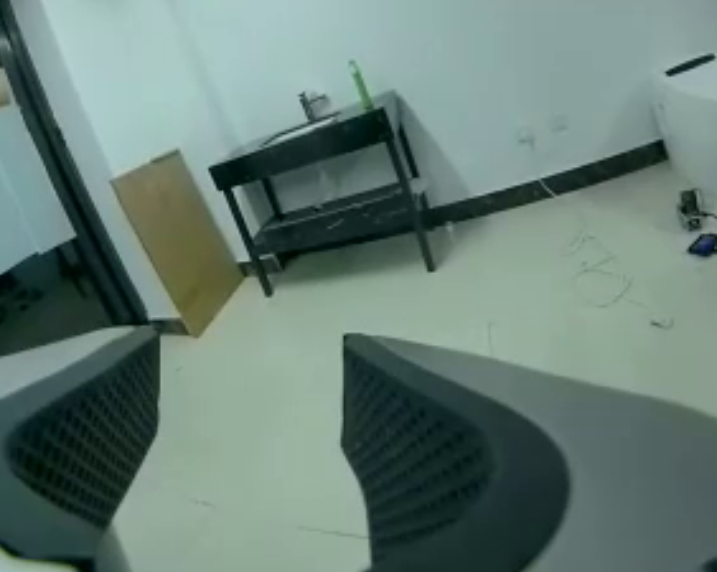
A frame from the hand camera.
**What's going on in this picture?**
A robot gripper faces a pale-floored room where a dark stand with a faucet is set against a white wall, with a brown board leaning nearby and thin wires on the floor.

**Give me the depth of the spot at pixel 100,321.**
approximately 1.97 meters

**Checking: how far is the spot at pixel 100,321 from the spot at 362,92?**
approximately 1.91 meters

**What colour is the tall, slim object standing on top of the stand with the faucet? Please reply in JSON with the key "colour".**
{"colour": "green"}

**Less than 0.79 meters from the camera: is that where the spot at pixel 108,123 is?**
no

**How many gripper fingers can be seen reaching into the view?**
There are two gripper fingers in view.

